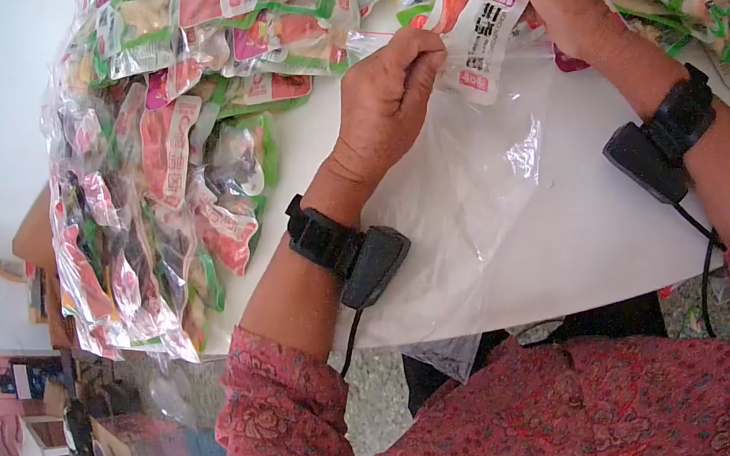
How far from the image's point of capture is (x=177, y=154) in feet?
1.22

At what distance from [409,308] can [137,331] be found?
0.39 metres

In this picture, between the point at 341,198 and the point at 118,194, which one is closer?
the point at 341,198

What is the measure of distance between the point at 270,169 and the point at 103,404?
2411mm

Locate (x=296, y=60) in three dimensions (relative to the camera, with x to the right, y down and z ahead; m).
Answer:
(-0.074, -0.174, 0.345)

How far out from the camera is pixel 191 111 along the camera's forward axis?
1.237 feet

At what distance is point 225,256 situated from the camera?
15.29 inches

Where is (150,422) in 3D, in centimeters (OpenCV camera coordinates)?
(-127.0, 113.9, 160.8)

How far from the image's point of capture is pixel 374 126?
0.24 metres

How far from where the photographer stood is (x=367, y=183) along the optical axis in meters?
0.27

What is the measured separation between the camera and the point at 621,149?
0.21 m

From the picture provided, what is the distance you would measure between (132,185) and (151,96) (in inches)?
4.44

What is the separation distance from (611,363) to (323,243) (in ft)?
0.88

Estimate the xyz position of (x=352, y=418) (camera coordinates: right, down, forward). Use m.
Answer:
(-0.050, 0.650, 1.109)

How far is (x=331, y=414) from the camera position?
28.0 cm

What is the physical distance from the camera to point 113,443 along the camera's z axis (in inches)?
43.04

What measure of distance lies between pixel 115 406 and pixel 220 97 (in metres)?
2.36

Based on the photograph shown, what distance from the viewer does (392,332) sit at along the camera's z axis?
0.29 m

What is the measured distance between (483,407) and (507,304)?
0.13 meters
